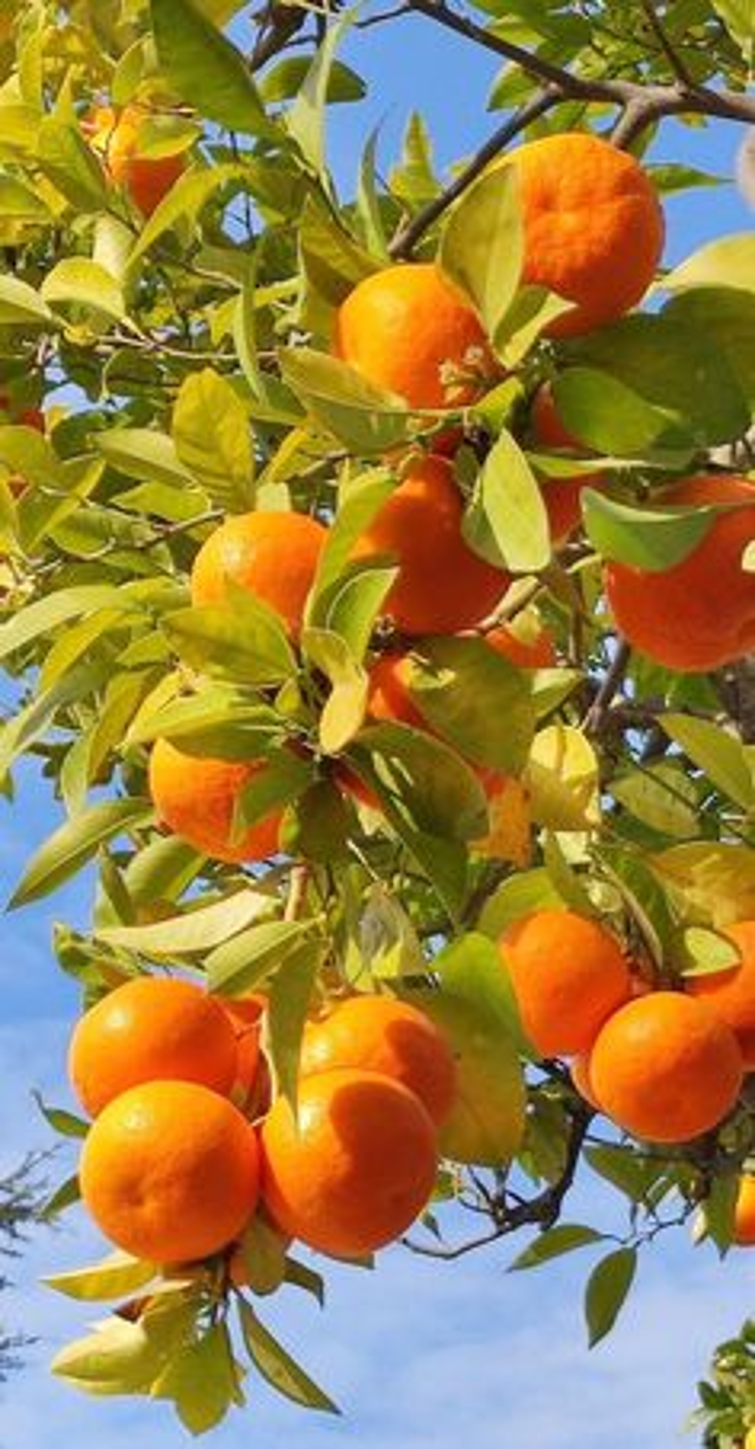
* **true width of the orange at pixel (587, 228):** 0.07 meters
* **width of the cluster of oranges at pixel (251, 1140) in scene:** 0.14 meters
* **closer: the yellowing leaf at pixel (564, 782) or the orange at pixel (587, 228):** the orange
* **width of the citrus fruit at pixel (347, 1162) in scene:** 0.07 meters
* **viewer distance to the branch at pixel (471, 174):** 1.52 meters
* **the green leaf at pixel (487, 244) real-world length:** 0.06 meters
